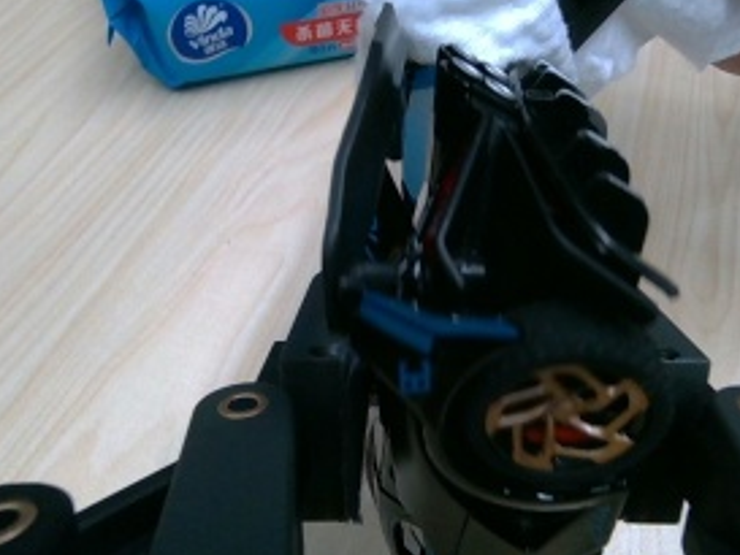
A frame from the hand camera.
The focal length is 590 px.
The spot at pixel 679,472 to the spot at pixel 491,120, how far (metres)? 0.053
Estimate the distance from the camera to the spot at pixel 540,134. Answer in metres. 0.073
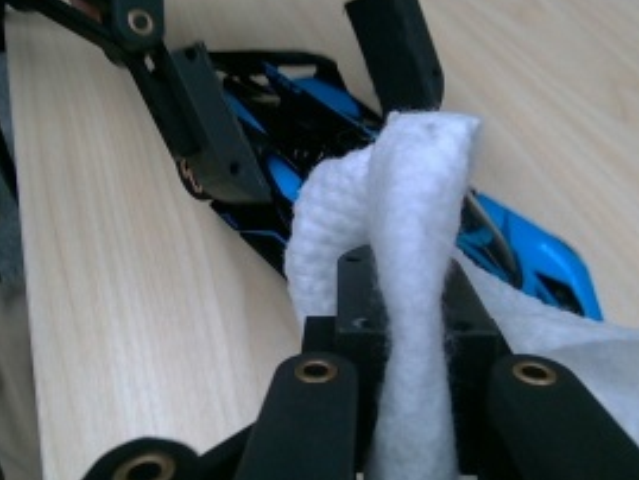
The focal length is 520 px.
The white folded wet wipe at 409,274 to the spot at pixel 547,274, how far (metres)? 0.071
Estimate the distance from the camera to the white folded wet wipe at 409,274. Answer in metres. 0.085
